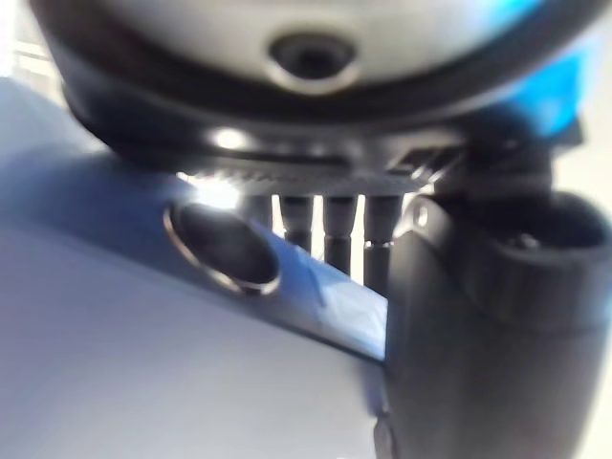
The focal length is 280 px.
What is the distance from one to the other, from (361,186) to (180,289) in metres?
0.04

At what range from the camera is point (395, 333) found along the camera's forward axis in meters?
0.07

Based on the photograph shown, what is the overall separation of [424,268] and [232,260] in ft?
0.13

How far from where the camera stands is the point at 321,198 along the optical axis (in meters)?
0.10

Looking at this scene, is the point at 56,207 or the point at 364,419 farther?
the point at 364,419

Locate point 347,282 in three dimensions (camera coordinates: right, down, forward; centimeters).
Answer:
(0.9, 1.1, 8.8)

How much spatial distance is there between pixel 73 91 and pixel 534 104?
0.08 metres

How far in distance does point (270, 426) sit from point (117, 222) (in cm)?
5.0

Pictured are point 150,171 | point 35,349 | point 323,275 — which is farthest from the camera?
point 323,275

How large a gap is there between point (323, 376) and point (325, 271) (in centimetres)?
3.1

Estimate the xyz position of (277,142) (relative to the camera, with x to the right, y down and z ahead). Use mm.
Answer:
(-8, -20, 54)

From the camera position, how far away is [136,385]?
0.05 metres

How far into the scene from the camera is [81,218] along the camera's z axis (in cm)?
4.5

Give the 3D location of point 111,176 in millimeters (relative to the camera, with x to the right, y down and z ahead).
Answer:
(-40, -14, 55)

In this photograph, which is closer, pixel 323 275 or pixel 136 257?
pixel 136 257

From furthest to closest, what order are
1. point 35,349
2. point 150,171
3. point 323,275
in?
point 323,275
point 150,171
point 35,349

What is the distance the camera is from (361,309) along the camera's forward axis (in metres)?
0.08

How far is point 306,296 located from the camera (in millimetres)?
70

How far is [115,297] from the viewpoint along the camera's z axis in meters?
0.04

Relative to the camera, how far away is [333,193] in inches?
2.88

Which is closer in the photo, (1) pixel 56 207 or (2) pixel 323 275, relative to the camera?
(1) pixel 56 207

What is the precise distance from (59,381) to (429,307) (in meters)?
0.06

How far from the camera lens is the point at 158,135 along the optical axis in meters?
0.05
